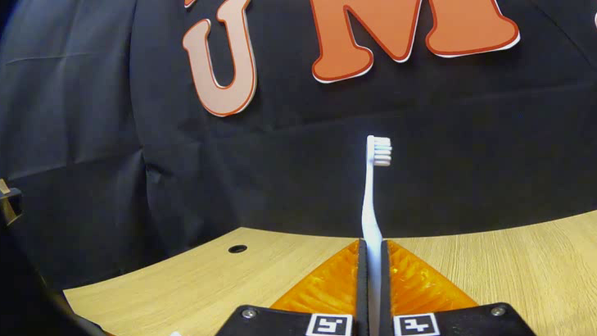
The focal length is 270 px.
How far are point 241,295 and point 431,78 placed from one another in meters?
0.546

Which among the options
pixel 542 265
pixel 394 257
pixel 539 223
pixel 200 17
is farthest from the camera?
pixel 200 17

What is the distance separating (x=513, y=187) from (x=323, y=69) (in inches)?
16.35

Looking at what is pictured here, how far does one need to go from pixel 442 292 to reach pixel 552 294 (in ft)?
0.970

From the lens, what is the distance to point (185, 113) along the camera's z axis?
28.26 inches

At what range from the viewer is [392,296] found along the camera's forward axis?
0.091 m

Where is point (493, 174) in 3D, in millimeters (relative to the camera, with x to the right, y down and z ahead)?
(319, 23, 350)

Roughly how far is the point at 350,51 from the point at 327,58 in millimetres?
47

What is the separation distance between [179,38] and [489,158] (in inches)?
32.85

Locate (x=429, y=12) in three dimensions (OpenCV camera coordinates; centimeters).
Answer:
(18.0, -25.8, 28.4)

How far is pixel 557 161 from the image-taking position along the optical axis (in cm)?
27.2

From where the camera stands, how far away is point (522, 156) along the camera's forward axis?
0.308 metres

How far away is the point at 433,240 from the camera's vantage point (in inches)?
18.16

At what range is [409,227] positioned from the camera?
492mm

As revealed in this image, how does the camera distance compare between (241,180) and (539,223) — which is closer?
(539,223)

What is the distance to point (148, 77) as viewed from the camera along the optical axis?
67.1 centimetres

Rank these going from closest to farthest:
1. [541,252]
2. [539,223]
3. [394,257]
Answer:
[394,257], [541,252], [539,223]

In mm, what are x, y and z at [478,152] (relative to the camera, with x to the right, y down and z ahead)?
(285, -21, 348)

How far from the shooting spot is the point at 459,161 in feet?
1.227

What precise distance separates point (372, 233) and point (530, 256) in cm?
35.7

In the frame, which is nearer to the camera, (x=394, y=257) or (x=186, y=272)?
(x=394, y=257)

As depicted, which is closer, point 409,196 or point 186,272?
point 409,196

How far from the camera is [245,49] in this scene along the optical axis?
19.80 inches
